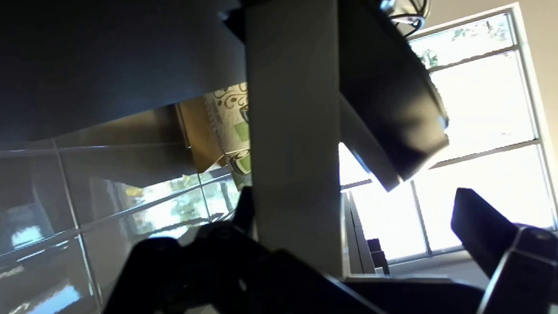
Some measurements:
Q: Which has the lower depth value, the grey upright bar at pixel column 293, row 129 or the point at column 395, row 255?
A: grey upright bar at pixel column 293, row 129
Q: I want to know how far the point at column 274, row 146 is from the camera. (in centimeters) Number only.
A: 12.9
Q: How much larger is the depth of the point at column 108, row 163 than that of the point at column 163, row 9 in centimeters? Number only.
A: 41.5
Q: How far away does the point at column 515, row 118 sit from the point where this was shot in centimeters? Number only.
A: 274.1
Q: I'd like the distance from the camera to the point at column 455, row 117. (in centimeters) Number only.
A: 285.3
Q: How far away from the viewer does the point at column 63, row 163 sit in centimeters? Number only.
A: 44.5
Q: How far does the grey upright bar at pixel column 293, row 129 sit from the point at column 395, row 255 in centimeters? Number only.
A: 316.2
Q: Could you work out the distance between the point at column 515, row 118 and the point at column 108, row 163 in centimeters? Number only.
A: 306.9
